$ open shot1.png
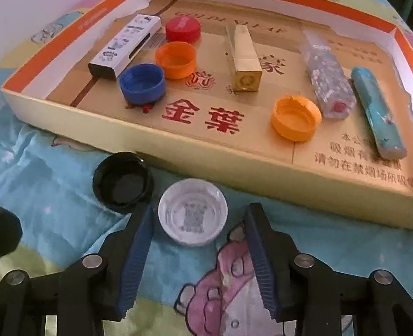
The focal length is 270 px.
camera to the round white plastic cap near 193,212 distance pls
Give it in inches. 4.8
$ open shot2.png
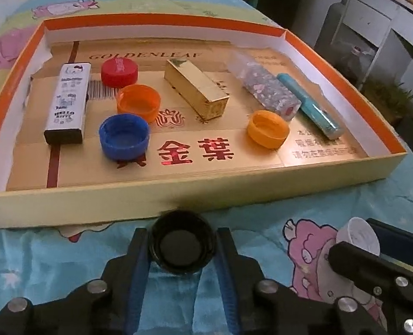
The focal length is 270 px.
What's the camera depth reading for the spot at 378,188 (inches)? 7.5
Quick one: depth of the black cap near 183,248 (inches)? 4.7
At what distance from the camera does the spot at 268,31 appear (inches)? 12.1
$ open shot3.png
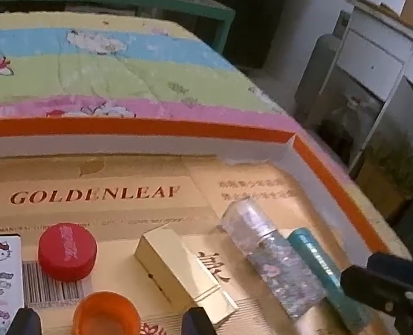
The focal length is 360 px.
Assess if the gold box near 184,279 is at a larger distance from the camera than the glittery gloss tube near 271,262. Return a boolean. False
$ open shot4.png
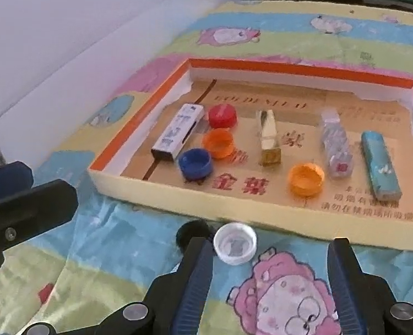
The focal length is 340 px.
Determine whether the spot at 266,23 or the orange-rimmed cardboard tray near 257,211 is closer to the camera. orange-rimmed cardboard tray near 257,211
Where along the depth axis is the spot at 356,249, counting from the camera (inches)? 8.9
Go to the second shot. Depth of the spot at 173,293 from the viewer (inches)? 4.4
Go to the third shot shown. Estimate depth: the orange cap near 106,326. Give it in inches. 5.7
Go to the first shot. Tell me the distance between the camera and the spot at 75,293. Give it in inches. 2.5
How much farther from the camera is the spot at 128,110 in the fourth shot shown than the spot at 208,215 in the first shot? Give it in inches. 12.0
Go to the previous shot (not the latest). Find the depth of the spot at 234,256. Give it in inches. 8.4
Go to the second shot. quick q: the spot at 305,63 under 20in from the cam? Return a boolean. True
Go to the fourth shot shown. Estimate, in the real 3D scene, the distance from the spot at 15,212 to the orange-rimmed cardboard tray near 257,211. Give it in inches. 6.6
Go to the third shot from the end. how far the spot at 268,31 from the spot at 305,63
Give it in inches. 2.6
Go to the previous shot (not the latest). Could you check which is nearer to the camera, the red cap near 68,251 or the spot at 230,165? red cap near 68,251
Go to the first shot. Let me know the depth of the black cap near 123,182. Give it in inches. 5.4
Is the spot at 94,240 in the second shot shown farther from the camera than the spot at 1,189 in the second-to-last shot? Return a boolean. False
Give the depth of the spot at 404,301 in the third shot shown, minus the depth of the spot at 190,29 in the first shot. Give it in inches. -1.9
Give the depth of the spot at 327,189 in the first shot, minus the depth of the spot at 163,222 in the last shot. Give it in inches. -6.3
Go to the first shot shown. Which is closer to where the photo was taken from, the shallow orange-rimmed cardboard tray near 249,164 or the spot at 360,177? shallow orange-rimmed cardboard tray near 249,164
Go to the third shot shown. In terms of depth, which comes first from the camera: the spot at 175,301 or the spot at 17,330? spot at 17,330
